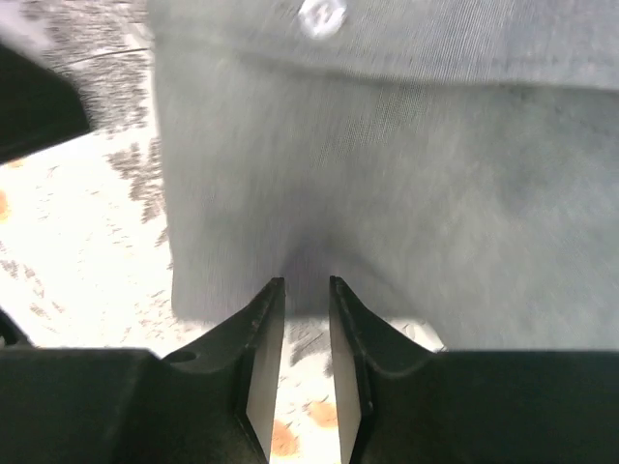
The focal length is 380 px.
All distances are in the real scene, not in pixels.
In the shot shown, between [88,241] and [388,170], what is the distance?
0.543ft

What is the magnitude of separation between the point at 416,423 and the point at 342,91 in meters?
0.125

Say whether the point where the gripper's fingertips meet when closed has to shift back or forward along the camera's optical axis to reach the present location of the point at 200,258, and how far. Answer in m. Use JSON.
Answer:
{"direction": "forward", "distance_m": 0.038}

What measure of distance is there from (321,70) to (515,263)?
104 millimetres

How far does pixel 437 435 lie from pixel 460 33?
128 millimetres

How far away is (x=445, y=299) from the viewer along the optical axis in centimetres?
15.6

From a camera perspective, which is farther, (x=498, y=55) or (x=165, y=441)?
(x=498, y=55)

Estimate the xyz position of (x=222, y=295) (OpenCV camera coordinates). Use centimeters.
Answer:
(-4.3, 2.9, 19.0)

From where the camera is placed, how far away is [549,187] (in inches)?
5.28

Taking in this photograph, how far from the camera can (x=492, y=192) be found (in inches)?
5.50

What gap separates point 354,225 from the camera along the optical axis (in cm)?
15.8

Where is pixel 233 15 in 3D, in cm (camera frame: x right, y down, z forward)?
(-2.9, -8.3, 14.2)

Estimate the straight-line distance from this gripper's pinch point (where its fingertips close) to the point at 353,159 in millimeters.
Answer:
53

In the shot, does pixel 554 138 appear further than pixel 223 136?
No

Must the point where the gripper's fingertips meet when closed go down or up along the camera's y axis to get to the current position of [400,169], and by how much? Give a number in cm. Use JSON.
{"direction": "up", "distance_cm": 4.5}

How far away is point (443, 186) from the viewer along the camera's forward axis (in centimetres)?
14.3

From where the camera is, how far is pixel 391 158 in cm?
14.5

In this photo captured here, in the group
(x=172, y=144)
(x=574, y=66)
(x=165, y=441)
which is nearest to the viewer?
(x=165, y=441)

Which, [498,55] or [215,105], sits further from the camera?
[215,105]

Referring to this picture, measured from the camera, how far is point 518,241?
0.142m

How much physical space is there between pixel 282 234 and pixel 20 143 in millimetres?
104

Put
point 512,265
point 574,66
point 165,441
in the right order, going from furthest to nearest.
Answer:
point 512,265 → point 574,66 → point 165,441

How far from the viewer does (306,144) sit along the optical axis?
6.03 inches

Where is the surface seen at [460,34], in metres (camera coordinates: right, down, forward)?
(0.050, -0.067, 0.125)

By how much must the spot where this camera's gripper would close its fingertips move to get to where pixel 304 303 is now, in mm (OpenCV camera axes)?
(-1, 12, 28)

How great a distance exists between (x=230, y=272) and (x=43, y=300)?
0.140m

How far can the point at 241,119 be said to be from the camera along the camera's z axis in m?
0.158
